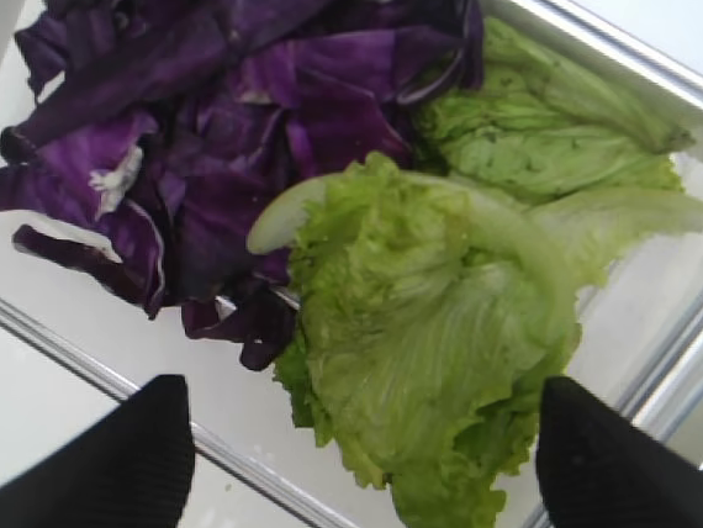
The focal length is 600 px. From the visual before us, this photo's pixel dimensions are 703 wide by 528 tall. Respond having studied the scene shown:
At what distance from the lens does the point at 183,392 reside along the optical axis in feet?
0.37

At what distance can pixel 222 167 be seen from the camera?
6.67 inches

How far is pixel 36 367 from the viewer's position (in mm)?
220

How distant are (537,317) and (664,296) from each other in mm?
48

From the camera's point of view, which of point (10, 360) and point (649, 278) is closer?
point (649, 278)

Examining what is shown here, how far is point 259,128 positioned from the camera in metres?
0.17

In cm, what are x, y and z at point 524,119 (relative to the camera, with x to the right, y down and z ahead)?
(4.4, -3.7, 15.2)

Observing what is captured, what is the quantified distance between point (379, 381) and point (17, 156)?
0.426 feet

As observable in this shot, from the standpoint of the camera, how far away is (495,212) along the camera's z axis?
148mm

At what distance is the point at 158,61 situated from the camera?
0.521 ft

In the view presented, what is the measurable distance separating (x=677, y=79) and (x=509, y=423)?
0.09 metres

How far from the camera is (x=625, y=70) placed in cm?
13.9

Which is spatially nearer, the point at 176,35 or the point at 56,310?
the point at 176,35

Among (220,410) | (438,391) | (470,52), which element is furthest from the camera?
(220,410)

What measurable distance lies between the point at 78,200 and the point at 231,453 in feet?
0.32

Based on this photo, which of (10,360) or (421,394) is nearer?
(421,394)

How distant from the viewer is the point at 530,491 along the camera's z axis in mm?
195

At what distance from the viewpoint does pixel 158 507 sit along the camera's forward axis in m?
0.10

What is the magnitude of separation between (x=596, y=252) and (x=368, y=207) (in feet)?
0.20

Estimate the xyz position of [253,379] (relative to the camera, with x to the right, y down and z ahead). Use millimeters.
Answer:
(-33, 39, 205)

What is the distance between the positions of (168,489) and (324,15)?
0.11m

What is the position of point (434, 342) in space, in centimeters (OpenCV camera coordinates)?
(2.3, 2.1, 16.4)

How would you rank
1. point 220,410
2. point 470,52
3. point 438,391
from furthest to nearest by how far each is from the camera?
point 220,410 → point 438,391 → point 470,52
